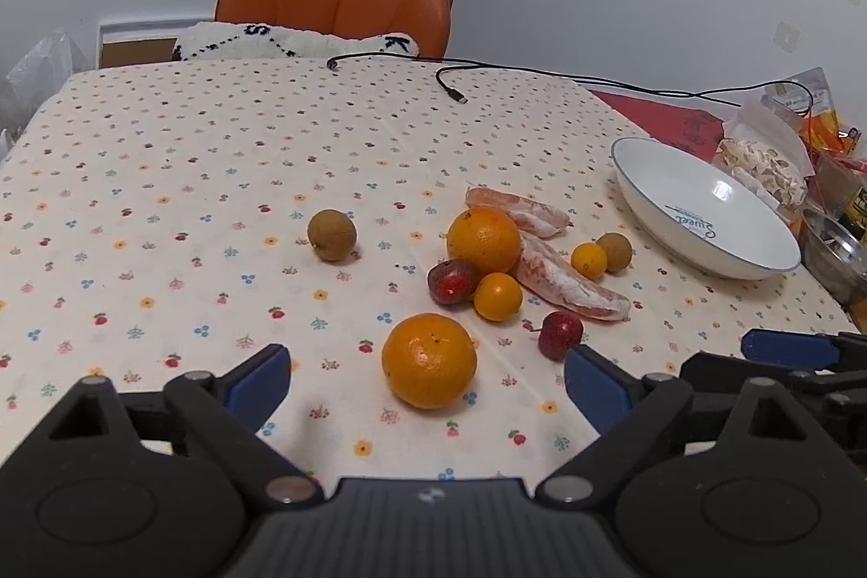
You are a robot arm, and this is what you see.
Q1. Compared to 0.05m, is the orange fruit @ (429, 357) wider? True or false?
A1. False.

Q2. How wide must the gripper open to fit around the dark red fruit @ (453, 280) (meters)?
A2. Around 0.027m.

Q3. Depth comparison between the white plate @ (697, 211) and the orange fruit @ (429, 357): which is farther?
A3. The white plate.

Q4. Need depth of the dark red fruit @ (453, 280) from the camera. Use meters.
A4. Around 0.238m.

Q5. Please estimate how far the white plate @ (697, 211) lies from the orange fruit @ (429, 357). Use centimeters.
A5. Around 36.4cm.

